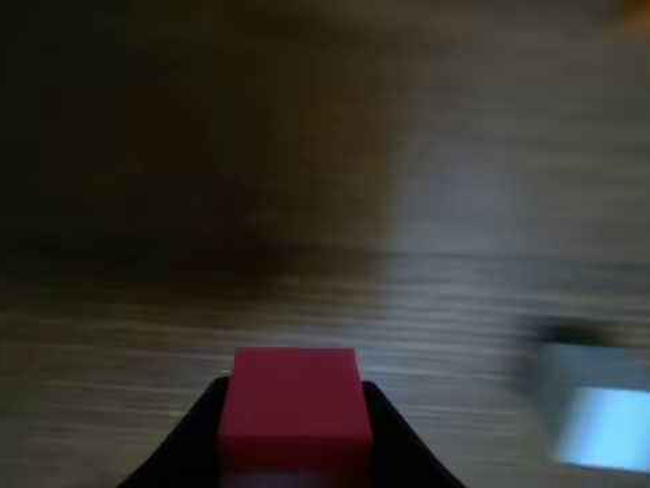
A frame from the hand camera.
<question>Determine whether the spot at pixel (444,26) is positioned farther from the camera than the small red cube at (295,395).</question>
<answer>Yes</answer>
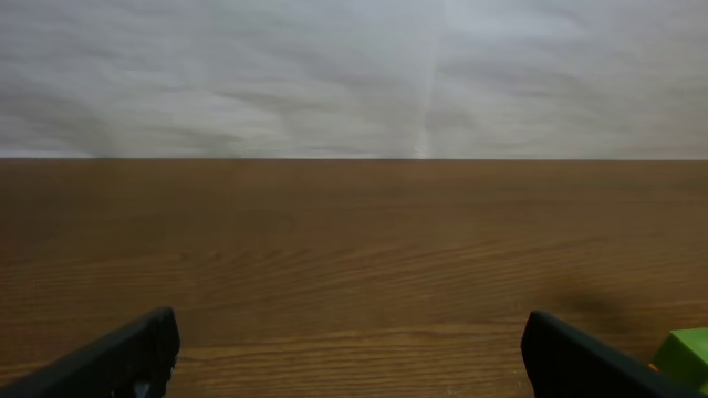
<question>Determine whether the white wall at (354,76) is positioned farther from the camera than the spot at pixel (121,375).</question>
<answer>Yes</answer>
